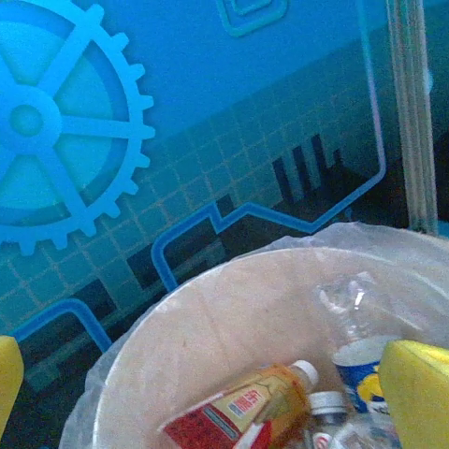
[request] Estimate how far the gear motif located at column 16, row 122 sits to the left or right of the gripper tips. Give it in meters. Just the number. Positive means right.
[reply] -0.189
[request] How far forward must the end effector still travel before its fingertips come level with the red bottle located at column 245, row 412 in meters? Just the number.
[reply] 0.132
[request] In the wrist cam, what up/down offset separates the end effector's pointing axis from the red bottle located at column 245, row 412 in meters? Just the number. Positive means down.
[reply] +0.205
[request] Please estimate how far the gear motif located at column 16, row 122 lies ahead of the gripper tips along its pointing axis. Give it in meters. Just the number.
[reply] 0.308
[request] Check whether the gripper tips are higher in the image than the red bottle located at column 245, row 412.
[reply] yes
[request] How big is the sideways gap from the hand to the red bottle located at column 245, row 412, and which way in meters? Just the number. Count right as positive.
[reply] +0.040
